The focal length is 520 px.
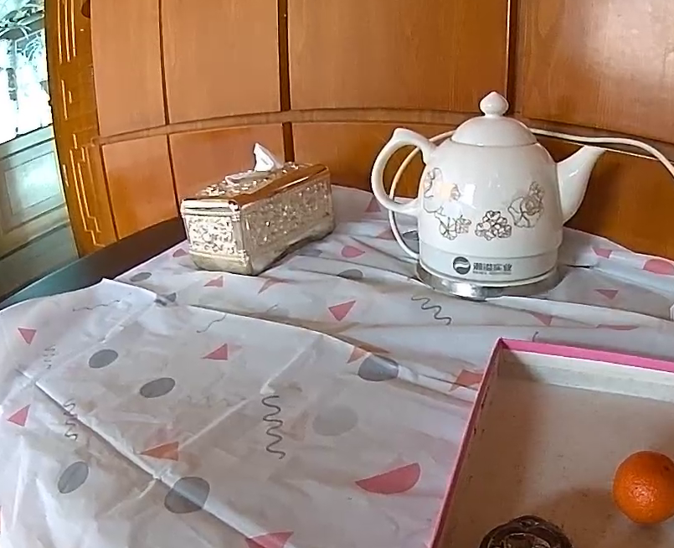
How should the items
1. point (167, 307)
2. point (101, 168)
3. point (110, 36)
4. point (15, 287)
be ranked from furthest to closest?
1. point (15, 287)
2. point (101, 168)
3. point (110, 36)
4. point (167, 307)

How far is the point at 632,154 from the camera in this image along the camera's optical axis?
19.51 inches

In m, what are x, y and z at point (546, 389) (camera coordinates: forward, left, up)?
(0.330, -0.145, -0.077)

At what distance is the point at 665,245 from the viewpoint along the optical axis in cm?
49.4

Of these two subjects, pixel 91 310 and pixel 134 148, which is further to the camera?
pixel 134 148

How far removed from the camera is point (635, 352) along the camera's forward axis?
34.7 centimetres

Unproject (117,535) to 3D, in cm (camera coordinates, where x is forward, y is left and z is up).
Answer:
(25.5, 13.6, -13.9)

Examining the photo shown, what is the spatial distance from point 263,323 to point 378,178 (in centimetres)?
20.0

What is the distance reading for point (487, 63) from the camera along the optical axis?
58.1 centimetres

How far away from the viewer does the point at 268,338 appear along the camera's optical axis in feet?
1.459

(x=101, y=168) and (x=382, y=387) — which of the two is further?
(x=101, y=168)

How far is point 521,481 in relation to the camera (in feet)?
0.832

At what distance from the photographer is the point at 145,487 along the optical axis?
0.951 feet

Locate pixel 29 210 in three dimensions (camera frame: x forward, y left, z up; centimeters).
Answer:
(349.6, 238.9, 65.4)

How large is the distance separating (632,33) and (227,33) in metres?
0.660

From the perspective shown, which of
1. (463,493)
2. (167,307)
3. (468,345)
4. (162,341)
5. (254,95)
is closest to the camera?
(463,493)

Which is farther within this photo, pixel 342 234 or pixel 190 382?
pixel 342 234

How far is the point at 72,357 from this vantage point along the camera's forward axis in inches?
18.89

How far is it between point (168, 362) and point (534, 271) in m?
0.354

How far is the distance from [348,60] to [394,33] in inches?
3.41

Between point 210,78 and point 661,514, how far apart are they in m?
0.963

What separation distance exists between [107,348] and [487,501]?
40.1 centimetres

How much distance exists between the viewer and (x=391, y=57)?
66.5 cm
